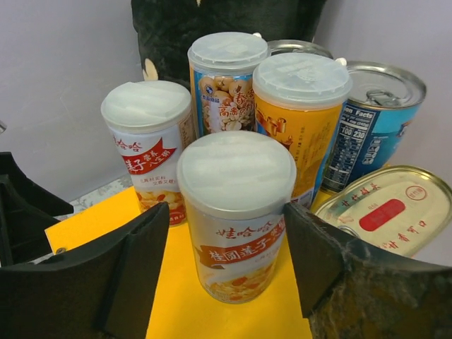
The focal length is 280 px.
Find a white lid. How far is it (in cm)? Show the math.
Pixel: (145, 106)
Opposite edges: (101, 109), (190, 104)
Size in pixels = √((190 - 101)² + (109 - 104)²) = 89 px
Actual size ≈ 6.5 cm
Depth = focal length · actual size / size in pixels = 280 · 6.5 / 89 = 20.4 cm
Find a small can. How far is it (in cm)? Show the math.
Pixel: (236, 174)
Opposite edges: (189, 226), (282, 206)
Size in pixels = √((282 - 189)² + (226 - 206)²) = 95 px
Actual size ≈ 5.3 cm
Depth = focal length · actual size / size in pixels = 280 · 5.3 / 95 = 15.6 cm
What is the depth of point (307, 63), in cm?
19.1
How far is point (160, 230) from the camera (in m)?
0.13
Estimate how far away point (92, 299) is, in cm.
6.7
